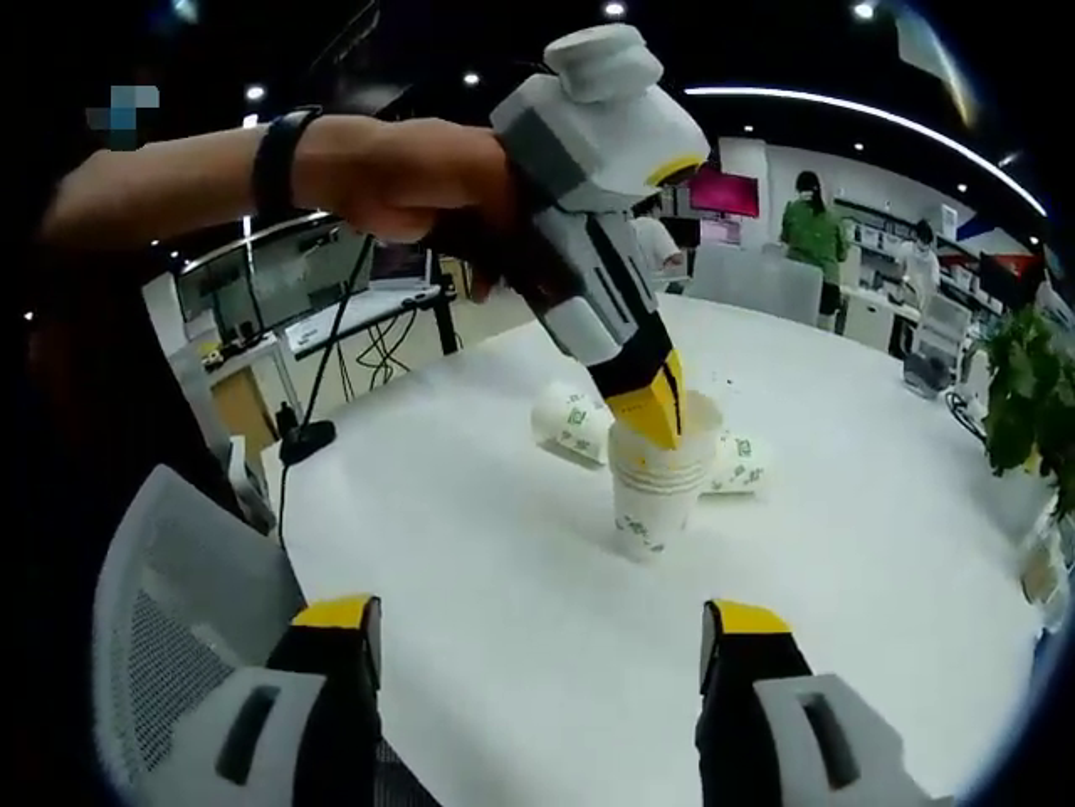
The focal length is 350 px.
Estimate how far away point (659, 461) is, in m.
0.199
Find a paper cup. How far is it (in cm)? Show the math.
Pixel: (568, 419)
Edge pixels: (565, 448), (584, 392)
Apparent span = √((584 - 565)² + (448 - 392)²) = 59 px
Actual span ≈ 6.1 cm
Depth = focal length · actual span / apparent span = 350 · 6.1 / 59 = 36.2 cm
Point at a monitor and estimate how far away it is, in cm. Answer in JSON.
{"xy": [718, 192], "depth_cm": 209.4}
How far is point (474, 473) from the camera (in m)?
0.379
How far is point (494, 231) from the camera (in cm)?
12.5
